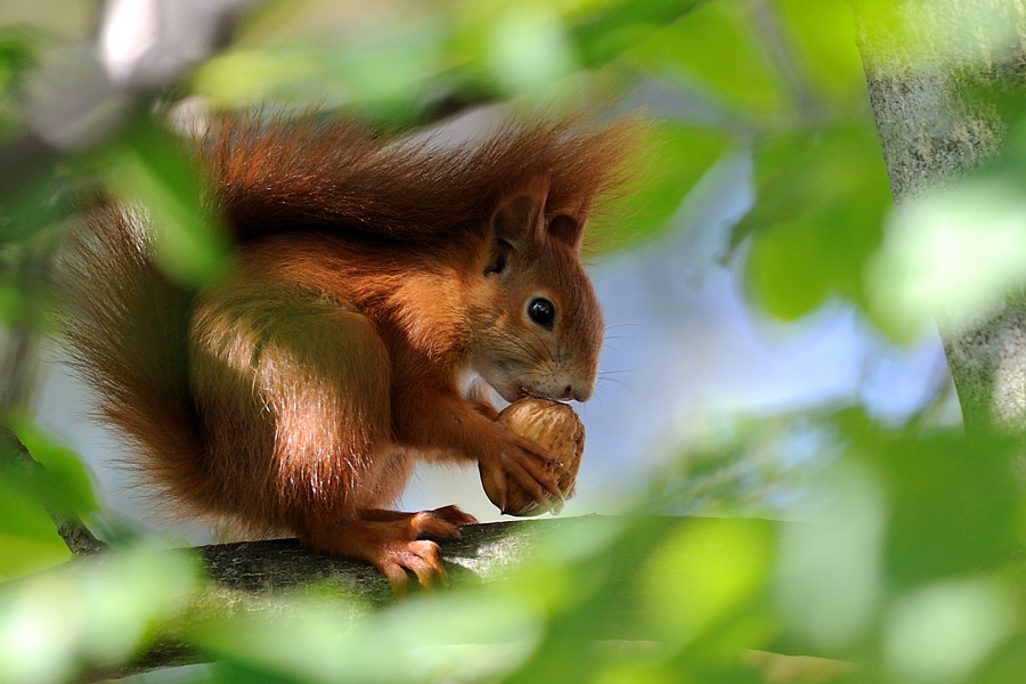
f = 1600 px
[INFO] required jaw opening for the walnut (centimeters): 3.0
